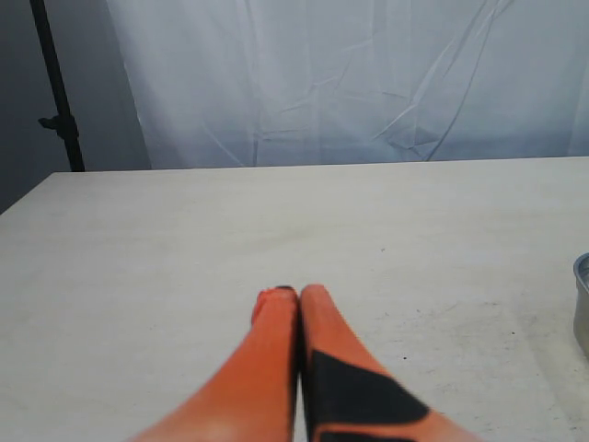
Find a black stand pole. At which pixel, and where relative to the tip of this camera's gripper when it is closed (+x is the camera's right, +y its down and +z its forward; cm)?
(56, 93), offset (-36.3, -19.5, 58.0)

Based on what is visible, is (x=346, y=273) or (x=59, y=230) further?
(x=59, y=230)

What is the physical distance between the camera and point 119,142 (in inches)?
30.51

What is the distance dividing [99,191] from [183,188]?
0.400 feet

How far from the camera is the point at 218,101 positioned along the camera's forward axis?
715 millimetres

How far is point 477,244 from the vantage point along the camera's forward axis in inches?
19.21

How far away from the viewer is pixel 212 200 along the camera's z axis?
616 mm

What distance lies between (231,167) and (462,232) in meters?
0.405

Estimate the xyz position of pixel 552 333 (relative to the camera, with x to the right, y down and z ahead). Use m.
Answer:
(0.211, 0.108, 0.371)

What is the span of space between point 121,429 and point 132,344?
80mm

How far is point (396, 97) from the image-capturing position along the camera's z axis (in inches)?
27.37

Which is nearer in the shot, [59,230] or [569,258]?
[569,258]

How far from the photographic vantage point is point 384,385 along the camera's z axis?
2.87 inches

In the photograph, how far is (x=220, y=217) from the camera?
0.571 metres

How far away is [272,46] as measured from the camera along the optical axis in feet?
2.194

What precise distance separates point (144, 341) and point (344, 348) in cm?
34.9

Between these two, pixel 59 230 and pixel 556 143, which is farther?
pixel 556 143

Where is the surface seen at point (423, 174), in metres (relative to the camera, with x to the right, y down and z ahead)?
(0.186, -0.037, 0.645)
